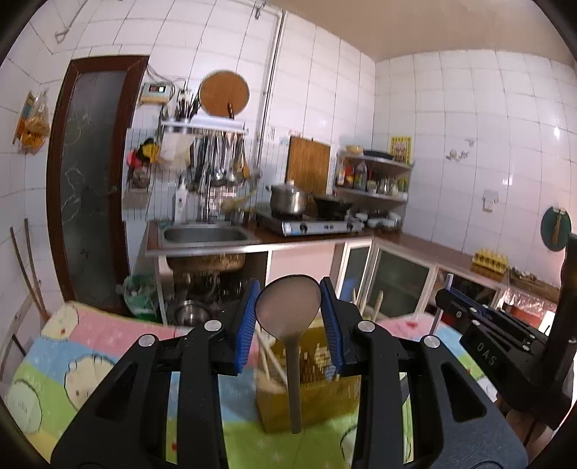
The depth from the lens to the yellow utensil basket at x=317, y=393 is 22cm.
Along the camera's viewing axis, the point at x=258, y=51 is 132cm out.
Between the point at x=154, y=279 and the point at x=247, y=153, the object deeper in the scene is the point at x=247, y=153.
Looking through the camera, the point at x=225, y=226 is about 139cm away.
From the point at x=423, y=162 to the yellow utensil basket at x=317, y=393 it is 215cm.
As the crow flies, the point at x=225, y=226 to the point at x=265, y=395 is 126cm.
